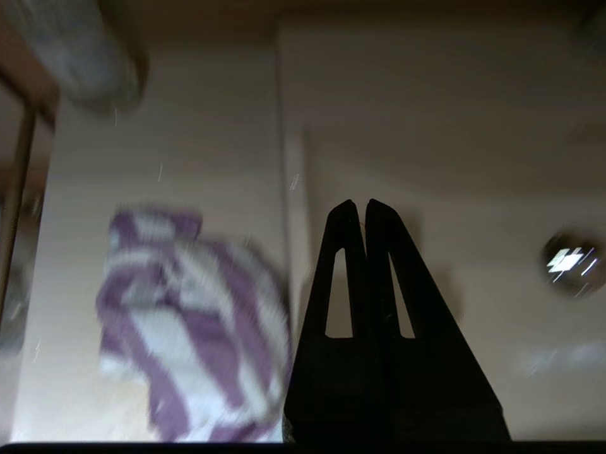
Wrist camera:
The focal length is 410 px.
For this image, determine the depth of point (476, 58). Round it.
=> 38cm
How far does the camera sit from point (110, 111)? Round it.
=> 42cm
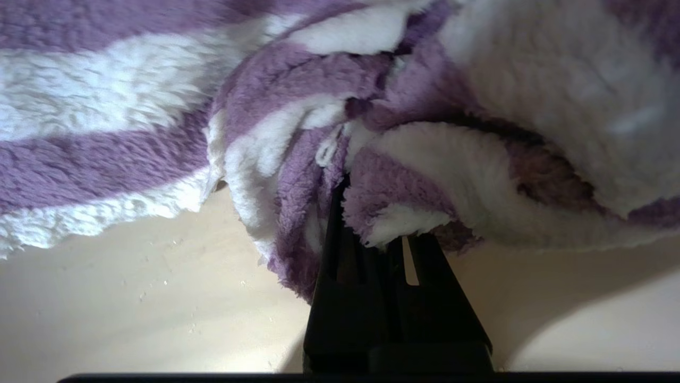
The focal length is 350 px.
For this image, determine the depth of point (156, 189). Round it.
=> 14cm
How far does the camera sit from point (202, 175)? Round it.
=> 14cm
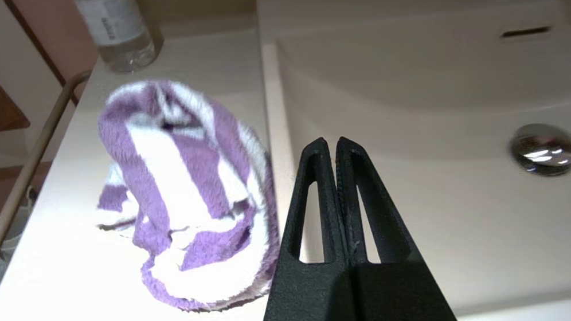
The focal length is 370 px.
For this image, determine the depth of point (543, 106). Round it.
=> 46cm
How far does the camera sit from point (460, 211)? Round it.
=> 37cm
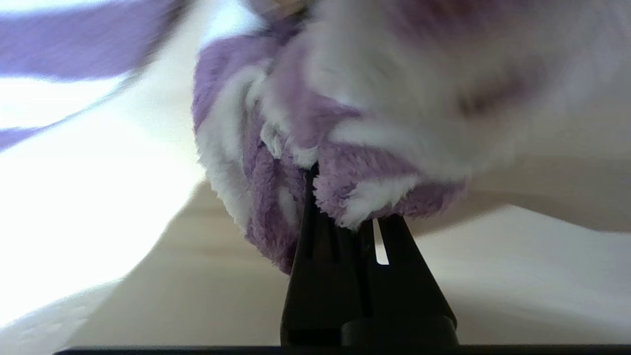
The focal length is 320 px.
For this image, determine the depth of point (33, 28). Round it.
=> 16cm
How far does the camera sit from point (67, 91)? Round it.
=> 18cm
